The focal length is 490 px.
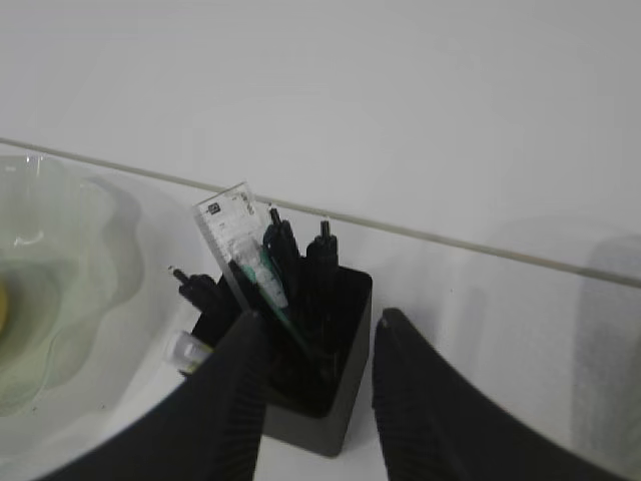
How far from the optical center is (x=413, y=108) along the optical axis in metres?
0.46

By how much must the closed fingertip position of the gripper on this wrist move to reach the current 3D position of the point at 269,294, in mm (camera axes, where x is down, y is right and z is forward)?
(13, -27, 138)

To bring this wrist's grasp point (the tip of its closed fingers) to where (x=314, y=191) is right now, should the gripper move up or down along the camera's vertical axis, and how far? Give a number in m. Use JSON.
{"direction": "up", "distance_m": 0.050}

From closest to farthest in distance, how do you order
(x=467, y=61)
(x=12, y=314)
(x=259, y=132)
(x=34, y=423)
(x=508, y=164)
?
1. (x=34, y=423)
2. (x=12, y=314)
3. (x=508, y=164)
4. (x=259, y=132)
5. (x=467, y=61)

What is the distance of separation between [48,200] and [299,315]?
0.782ft

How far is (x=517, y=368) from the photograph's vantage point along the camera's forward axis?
313 mm

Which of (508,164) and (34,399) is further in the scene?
(508,164)

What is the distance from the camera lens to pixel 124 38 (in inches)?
21.80

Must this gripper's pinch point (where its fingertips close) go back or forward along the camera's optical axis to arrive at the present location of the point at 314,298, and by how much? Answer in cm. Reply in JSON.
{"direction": "forward", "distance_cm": 13.8}

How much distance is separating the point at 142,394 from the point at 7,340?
0.11m

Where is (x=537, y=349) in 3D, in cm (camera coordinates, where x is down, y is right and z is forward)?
(8.2, 13.8, 31.8)

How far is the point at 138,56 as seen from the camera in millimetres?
533

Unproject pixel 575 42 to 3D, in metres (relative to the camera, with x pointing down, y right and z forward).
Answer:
(-0.179, 0.253, 0.497)

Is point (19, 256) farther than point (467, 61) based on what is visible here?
No

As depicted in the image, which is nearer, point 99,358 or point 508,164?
point 99,358

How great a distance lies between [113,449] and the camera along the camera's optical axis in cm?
6.6

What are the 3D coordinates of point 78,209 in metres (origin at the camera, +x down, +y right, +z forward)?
(-0.008, -0.182, 0.370)

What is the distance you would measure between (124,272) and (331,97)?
24.5 cm

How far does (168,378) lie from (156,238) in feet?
0.38

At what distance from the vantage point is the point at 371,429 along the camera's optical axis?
0.981 feet

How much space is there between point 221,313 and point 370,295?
0.07 meters

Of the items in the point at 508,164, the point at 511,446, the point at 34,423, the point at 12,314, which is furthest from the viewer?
the point at 508,164

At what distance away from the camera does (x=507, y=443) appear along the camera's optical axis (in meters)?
0.07

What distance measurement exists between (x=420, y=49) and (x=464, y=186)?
0.601 feet

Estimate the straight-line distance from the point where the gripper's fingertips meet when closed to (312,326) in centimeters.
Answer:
14.9

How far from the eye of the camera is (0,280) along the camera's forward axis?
0.36m

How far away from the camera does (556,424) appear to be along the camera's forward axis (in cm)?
29.3
